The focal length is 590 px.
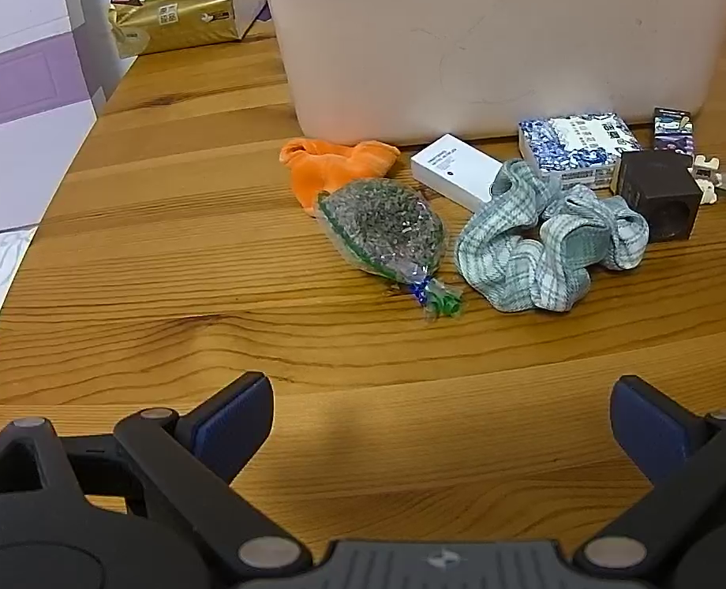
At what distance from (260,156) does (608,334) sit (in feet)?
0.783

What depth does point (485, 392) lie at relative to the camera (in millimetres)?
237

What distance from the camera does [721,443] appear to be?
82 mm

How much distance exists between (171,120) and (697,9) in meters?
0.371

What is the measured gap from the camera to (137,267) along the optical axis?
315 millimetres

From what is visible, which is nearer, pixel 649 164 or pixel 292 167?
pixel 649 164

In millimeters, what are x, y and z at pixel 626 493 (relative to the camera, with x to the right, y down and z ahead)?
(95, 77, 196)

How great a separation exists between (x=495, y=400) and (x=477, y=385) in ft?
0.035

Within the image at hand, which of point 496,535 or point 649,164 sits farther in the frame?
point 649,164

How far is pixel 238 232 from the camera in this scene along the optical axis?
0.323 m

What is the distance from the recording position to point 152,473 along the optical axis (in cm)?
8.2

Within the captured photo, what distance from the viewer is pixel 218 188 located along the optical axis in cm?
35.2

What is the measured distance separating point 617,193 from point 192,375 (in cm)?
23.1

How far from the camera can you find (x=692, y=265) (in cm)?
26.3

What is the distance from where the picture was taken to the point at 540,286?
24.2 cm

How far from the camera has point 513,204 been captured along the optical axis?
25.4 cm

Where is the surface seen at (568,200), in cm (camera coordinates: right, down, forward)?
(9.0, -4.1, 24.6)

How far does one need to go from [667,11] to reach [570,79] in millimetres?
71

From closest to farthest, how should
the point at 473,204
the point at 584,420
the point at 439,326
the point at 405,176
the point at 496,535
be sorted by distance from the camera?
the point at 496,535 → the point at 584,420 → the point at 439,326 → the point at 473,204 → the point at 405,176

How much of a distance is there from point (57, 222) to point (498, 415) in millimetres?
302

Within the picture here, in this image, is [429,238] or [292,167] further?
[292,167]

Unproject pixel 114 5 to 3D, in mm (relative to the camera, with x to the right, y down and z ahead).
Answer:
(-250, -268, 486)

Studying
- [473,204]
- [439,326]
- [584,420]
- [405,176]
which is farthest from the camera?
[405,176]
